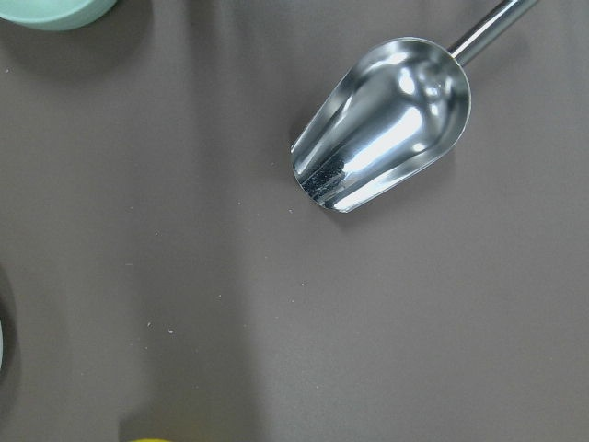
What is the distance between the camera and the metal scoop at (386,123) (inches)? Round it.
13 in
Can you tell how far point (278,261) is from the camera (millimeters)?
357 mm
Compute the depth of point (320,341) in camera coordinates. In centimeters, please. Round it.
36 cm
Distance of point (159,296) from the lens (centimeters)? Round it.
36 cm
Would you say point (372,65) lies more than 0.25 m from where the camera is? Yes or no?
yes
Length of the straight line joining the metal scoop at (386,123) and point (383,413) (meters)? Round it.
0.24 m
